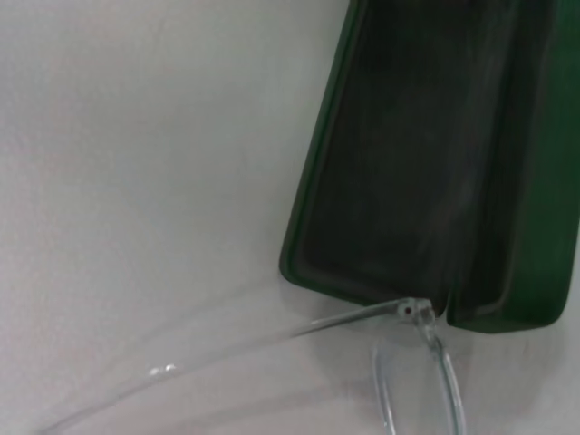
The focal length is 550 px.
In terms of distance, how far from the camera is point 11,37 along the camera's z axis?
20.7cm

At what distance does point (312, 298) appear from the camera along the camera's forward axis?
22.6 centimetres

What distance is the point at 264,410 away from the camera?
21.5 cm

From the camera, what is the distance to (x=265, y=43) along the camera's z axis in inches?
9.24

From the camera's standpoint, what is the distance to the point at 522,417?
0.247 m

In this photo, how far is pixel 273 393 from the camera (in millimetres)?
217

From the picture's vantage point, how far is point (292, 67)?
0.773 ft

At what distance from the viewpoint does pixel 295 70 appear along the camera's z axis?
0.236 m

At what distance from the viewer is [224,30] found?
0.232 m
